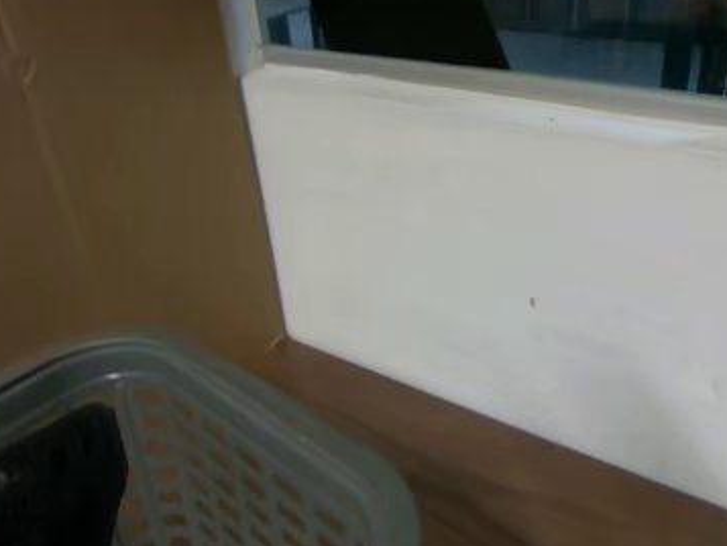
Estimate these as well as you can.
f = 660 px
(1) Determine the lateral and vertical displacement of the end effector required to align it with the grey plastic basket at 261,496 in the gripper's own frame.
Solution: Left 4.1 in / down 10.4 in.
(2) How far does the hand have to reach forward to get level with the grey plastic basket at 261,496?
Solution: 8.5 in.
